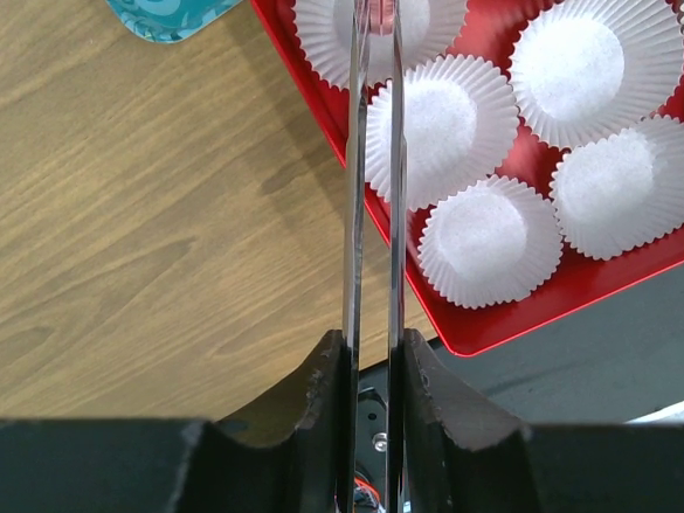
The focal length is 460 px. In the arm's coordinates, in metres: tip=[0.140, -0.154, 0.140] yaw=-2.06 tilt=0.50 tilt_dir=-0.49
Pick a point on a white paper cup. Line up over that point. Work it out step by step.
White paper cup: at (596, 63)
Where the gripper would land: (375, 230)
Gap right in the picture ≈ 0.110 m
Gap up in the picture ≈ 0.089 m
Picture right, in the arm's axes = (cos(yaw), sin(yaw)) = (cos(-2.06), sin(-2.06)) = (-0.470, -0.883)
Picture up, in the arm's axes = (-sin(yaw), cos(yaw)) = (0.883, -0.470)
Move = gap right × picture right + gap up × picture up = 0.110 × (-0.470, -0.883) + 0.089 × (0.883, -0.470) = (0.027, -0.139) m
Target = tip + move = (0.140, -0.154) + (0.027, -0.139) = (0.167, -0.293) m
Length of the move = √(0.027² + (-0.139)²) = 0.142 m
Lined up before moving (within 0.02 m)? 0.142 ≥ 0.02, so no
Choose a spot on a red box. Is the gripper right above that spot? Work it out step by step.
Red box: at (582, 281)
Where the gripper would land: (375, 230)
Gap right in the picture ≈ 0.112 m
Gap up in the picture ≈ -0.019 m
Picture right, in the arm's axes = (cos(yaw), sin(yaw)) = (cos(-2.06), sin(-2.06)) = (-0.470, -0.883)
Picture up, in the arm's axes = (-sin(yaw), cos(yaw)) = (0.883, -0.470)
Move = gap right × picture right + gap up × picture up = 0.112 × (-0.470, -0.883) + (-0.019) × (0.883, -0.470) = (-0.069, -0.090) m
Target = tip + move = (0.140, -0.154) + (-0.069, -0.090) = (0.071, -0.244) m
Length of the move = √((-0.069)² + (-0.090)²) = 0.113 m
Lined up (within 0.02 m)? 0.113 ≥ 0.02, so no
